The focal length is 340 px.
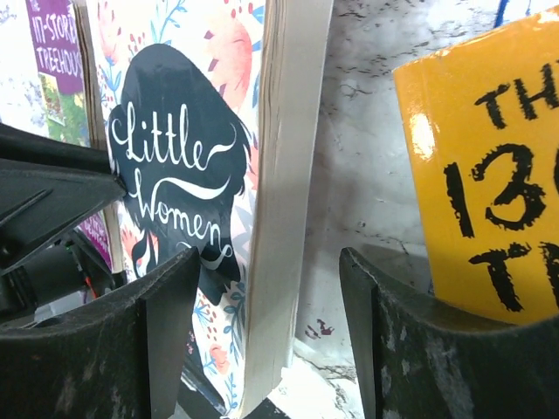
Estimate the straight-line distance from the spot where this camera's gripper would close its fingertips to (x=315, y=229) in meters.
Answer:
0.03

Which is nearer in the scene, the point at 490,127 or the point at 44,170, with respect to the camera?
the point at 490,127

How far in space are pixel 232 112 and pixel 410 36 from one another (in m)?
0.07

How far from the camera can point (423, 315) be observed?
0.247 feet

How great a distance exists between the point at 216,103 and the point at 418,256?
0.10m

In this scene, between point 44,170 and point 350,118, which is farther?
point 44,170

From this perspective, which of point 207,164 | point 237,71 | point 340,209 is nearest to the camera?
point 237,71

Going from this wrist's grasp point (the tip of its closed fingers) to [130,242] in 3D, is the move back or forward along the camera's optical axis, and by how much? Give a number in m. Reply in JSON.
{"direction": "forward", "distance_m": 0.060}

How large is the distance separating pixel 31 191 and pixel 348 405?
0.20 meters

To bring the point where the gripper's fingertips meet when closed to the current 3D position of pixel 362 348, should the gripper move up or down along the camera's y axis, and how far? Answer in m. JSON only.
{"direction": "down", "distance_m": 0.024}

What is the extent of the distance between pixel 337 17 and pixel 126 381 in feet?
0.45

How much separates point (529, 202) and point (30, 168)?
205mm

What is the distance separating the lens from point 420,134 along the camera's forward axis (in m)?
0.08

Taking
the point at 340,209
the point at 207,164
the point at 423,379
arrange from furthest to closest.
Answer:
the point at 340,209 > the point at 207,164 > the point at 423,379

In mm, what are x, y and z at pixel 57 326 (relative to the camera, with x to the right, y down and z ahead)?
(-47, 24, 70)

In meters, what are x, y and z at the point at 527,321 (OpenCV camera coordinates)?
(0.053, 0.024, 0.073)

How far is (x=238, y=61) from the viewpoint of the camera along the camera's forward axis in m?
0.10

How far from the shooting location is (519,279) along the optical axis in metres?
0.07

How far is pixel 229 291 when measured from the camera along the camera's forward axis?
141mm

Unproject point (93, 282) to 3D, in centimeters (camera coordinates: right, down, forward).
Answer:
(-23.2, 8.6, 41.6)

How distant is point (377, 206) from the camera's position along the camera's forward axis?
0.14 meters

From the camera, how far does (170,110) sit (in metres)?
0.14

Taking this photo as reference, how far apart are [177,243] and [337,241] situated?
0.08m

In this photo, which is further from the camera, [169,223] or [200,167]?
[169,223]

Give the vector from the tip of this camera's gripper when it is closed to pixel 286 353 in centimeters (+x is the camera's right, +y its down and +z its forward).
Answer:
(0.8, 4.9, 1.7)

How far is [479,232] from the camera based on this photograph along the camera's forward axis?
75mm

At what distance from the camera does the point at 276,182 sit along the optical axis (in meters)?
0.11
